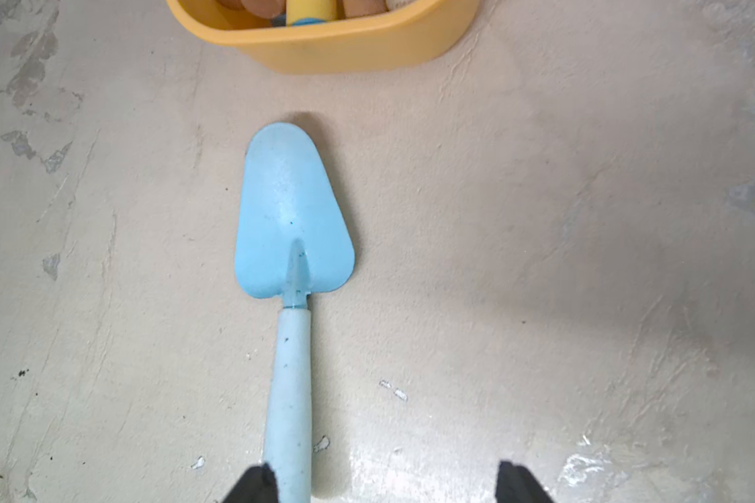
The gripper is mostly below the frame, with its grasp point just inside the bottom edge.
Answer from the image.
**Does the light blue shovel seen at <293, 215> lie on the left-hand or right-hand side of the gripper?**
Left.

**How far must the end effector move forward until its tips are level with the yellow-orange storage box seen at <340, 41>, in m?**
~0.166m.

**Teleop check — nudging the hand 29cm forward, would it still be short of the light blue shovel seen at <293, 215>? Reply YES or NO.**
NO.

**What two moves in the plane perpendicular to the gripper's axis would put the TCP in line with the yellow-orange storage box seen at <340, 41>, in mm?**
Left: 22mm, up: 70mm.

